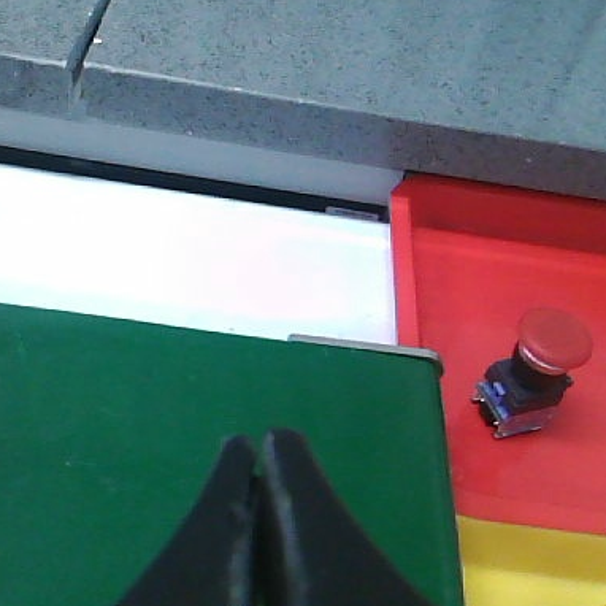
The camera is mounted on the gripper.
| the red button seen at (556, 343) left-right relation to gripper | Right. |
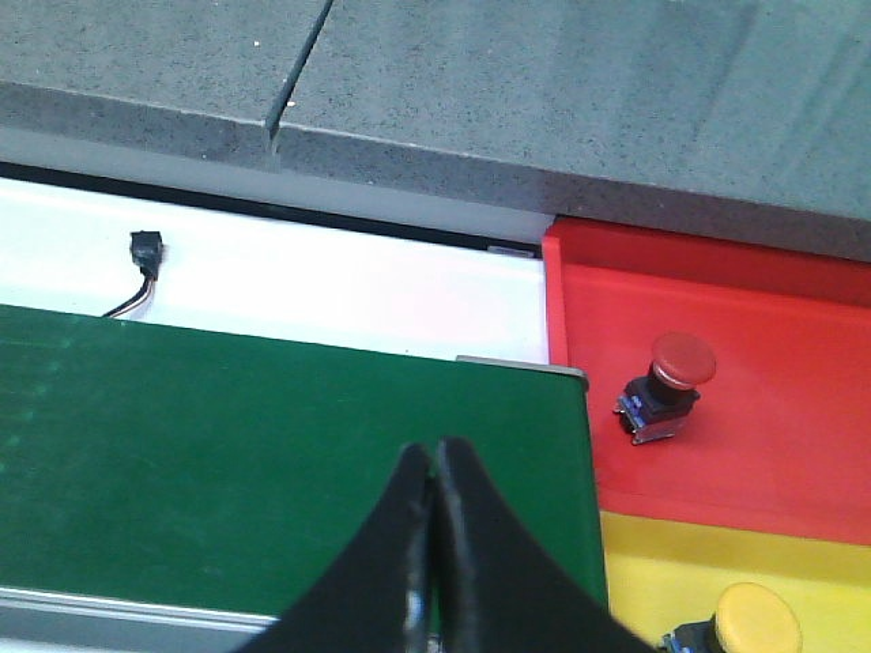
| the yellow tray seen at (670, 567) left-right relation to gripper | Right. |
